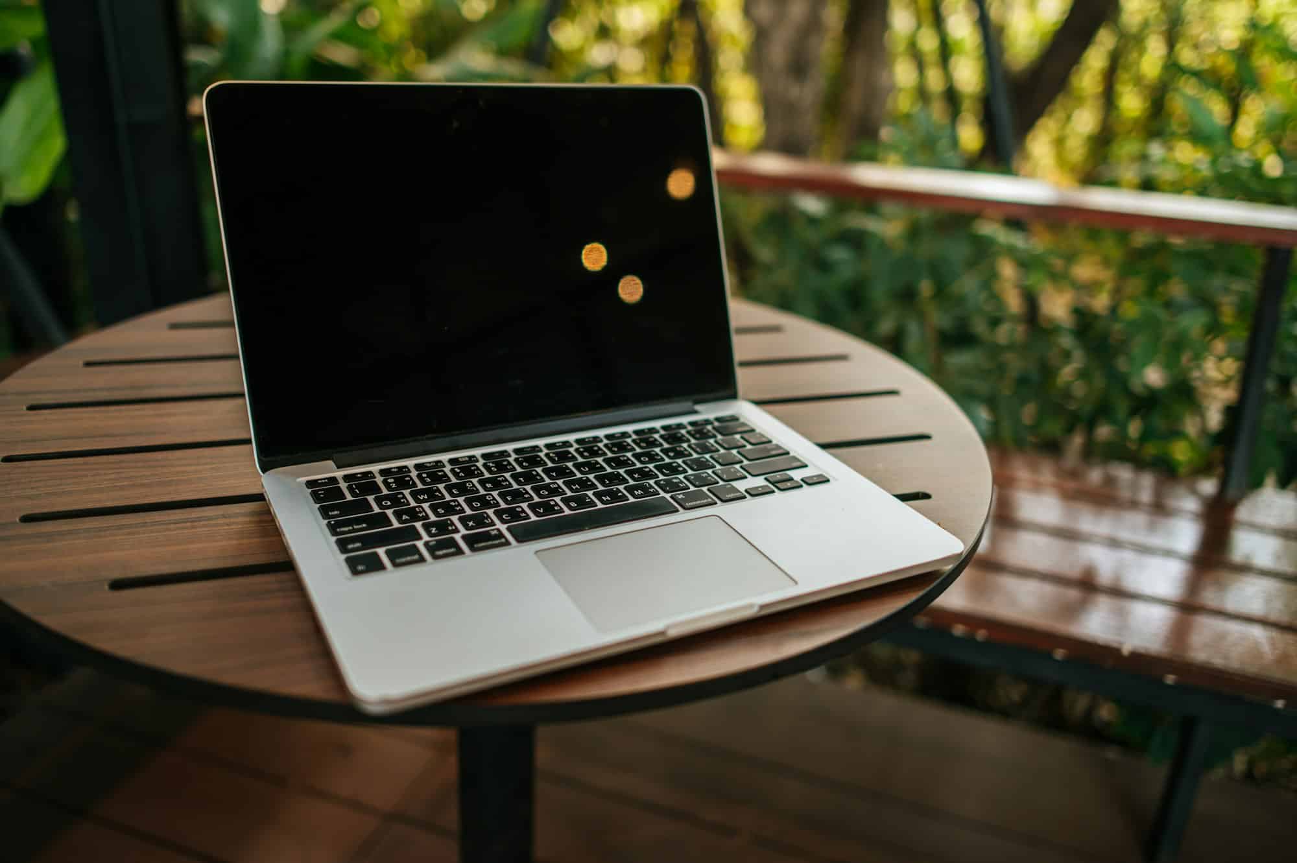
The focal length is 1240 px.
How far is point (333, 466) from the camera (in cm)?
66.8
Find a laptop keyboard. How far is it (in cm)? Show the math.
Position in the image: (548, 489)
Opposite edges: (323, 520), (821, 473)
Apparent span = √((821 − 323)² + (520 − 473)²) = 500 px
Physical span ≈ 26.6 cm
Depth = focal length × physical span ÷ apparent span = 1240 × 26.6 ÷ 500 = 66.0 cm
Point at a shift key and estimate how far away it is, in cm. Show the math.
Position in the image: (377, 539)
Opposite edges: (337, 546), (417, 531)
Apparent span = √((417 − 337)² + (546 − 531)²) = 81 px
Physical span ≈ 3.9 cm
Depth = focal length × physical span ÷ apparent span = 1240 × 3.9 ÷ 81 = 59.7 cm
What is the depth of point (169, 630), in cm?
55.1
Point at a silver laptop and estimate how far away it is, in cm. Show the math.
Position in the image: (515, 382)
Opposite edges: (235, 82), (733, 621)
Apparent span = √((733 − 235)² + (621 − 82)²) = 734 px
Physical span ≈ 40.2 cm
Depth = focal length × physical span ÷ apparent span = 1240 × 40.2 ÷ 734 = 67.9 cm
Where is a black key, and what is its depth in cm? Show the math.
Position in the image: (591, 519)
Opposite edges: (508, 531), (708, 498)
Apparent span = √((708 − 508)² + (531 − 498)²) = 203 px
Physical span ≈ 10.3 cm
Depth = focal length × physical span ÷ apparent span = 1240 × 10.3 ÷ 203 = 62.9 cm
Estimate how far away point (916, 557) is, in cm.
61.4
